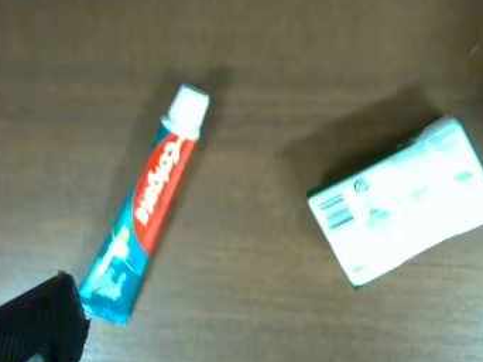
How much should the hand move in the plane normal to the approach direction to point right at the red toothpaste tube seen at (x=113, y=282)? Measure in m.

It's 0.107 metres left and 0.112 metres down.

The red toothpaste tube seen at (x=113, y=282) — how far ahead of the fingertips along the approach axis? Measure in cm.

Looks like 12.0 centimetres.

